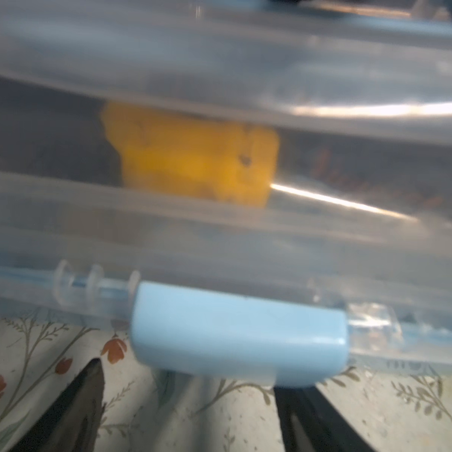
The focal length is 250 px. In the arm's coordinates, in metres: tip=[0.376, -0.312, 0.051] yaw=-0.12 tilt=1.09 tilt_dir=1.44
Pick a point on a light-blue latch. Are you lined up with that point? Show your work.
Light-blue latch: at (237, 336)
Where the gripper would land if lowered vertically: (186, 373)
Error right in the picture ≈ 0.011 m
Error up in the picture ≈ 0.001 m
Picture right, in the arm's axes = (cos(yaw), sin(yaw)) = (cos(-0.12), sin(-0.12)) = (0.993, -0.120)
Picture up, in the arm's axes = (-sin(yaw), cos(yaw)) = (0.120, 0.993)
Move = error right · picture right + error up · picture up = 0.011 · (0.993, -0.120) + 0.001 · (0.120, 0.993) = (0.011, 0.000) m
Target = tip + move = (0.376, -0.312) + (0.011, 0.000) = (0.387, -0.312) m
Distance to move = √(0.011² + 0.000²) = 0.011 m
Lined up (within 0.02 m)? 0.011 < 0.02, so yes
